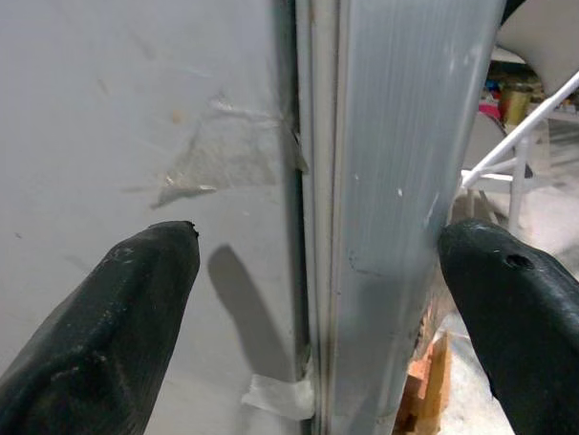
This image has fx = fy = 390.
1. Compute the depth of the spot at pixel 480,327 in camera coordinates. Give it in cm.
That's 8.0 cm.
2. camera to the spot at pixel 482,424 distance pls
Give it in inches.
Maybe 30.8 in.
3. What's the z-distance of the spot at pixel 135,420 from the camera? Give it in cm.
Estimated at 6.8 cm.
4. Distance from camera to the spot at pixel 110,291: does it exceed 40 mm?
yep
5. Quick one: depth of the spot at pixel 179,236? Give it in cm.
I'd say 9.8 cm.
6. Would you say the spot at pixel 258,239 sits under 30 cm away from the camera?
yep
